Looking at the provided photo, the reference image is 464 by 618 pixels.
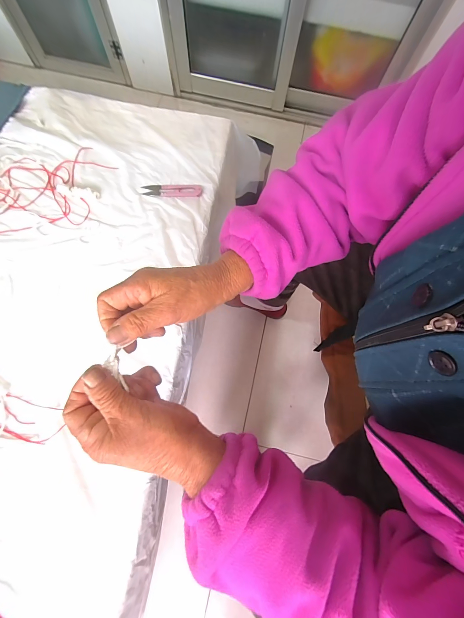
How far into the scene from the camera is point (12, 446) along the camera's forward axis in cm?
33.4

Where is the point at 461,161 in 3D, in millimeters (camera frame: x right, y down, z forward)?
(143, -92, 161)

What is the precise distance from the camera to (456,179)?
6.55 inches

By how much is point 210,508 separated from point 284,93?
132.2 centimetres

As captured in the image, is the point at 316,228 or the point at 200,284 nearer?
the point at 200,284

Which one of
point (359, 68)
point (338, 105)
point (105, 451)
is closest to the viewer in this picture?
point (105, 451)

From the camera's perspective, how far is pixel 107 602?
29.6 centimetres

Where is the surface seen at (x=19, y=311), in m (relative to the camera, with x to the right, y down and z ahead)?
(-0.317, 0.004, 0.386)

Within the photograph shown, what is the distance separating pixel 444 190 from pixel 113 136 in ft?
1.747

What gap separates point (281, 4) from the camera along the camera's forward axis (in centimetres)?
86.3

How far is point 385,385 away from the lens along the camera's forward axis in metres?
0.194

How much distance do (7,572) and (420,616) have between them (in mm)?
421

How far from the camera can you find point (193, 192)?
44.5 centimetres

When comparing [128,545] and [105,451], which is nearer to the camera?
[105,451]

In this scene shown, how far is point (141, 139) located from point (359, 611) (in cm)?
65.6

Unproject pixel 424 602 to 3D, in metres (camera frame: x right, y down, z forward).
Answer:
(0.115, 0.175, 0.155)

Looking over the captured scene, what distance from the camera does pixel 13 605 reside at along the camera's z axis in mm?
294

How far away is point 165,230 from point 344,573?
440 millimetres

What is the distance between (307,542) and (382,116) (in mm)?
346

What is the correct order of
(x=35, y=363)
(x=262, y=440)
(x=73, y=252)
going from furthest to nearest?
(x=262, y=440)
(x=73, y=252)
(x=35, y=363)

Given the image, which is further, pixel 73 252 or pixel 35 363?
pixel 73 252

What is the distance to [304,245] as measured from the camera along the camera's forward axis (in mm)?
263

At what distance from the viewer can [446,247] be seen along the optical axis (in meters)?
0.145
